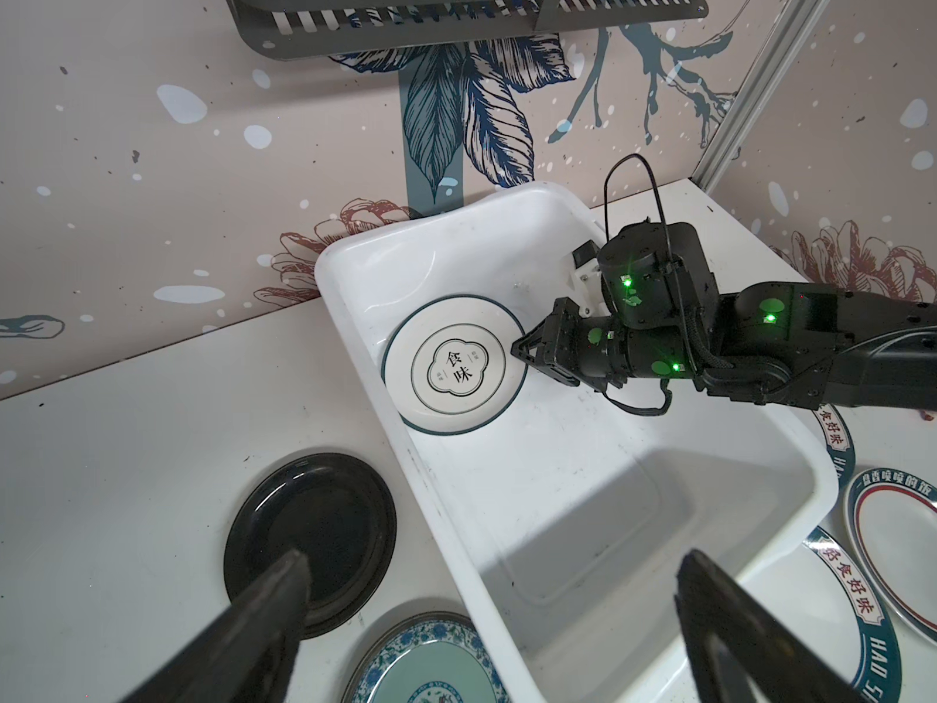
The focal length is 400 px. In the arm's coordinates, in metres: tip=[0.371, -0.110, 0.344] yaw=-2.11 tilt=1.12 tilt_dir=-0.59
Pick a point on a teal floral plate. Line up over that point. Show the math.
Teal floral plate: at (429, 662)
Spot straight below the gripper: (449, 642)
Offset right in the image ~ -0.016 m
Offset up in the image ~ -0.013 m
Image right, in the arm's axes = (cos(yaw), sin(yaw)) = (cos(-2.11), sin(-2.11)) = (-0.513, -0.858)
Image up, in the arm's axes = (-sin(yaw), cos(yaw)) = (0.858, -0.513)
Move = offset right * image right + offset up * image up = -0.016 * (-0.513, -0.858) + (-0.013) * (0.858, -0.513) = (-0.003, 0.020) m
Goal = tip + move = (0.371, -0.110) + (-0.003, 0.020) = (0.368, -0.090) m
Distance to move = sqrt((-0.003)**2 + 0.020**2) = 0.02022 m
Already lined up (within 0.02 m)? 0.02022 >= 0.02, so no
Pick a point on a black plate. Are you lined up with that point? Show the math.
Black plate: at (320, 508)
Spot straight below the gripper: (449, 642)
Offset right in the image ~ -0.134 m
Offset up in the image ~ 0.103 m
Image right, in the arm's axes = (cos(yaw), sin(yaw)) = (cos(-2.11), sin(-2.11)) = (-0.513, -0.858)
Image up, in the arm's axes = (-sin(yaw), cos(yaw)) = (0.858, -0.513)
Move = offset right * image right + offset up * image up = -0.134 * (-0.513, -0.858) + 0.103 * (0.858, -0.513) = (0.157, 0.062) m
Goal = tip + move = (0.371, -0.110) + (0.157, 0.062) = (0.528, -0.048) m
Distance to move = sqrt(0.157**2 + 0.062**2) = 0.169 m
Lined up (within 0.02 m)? 0.169 >= 0.02, so no
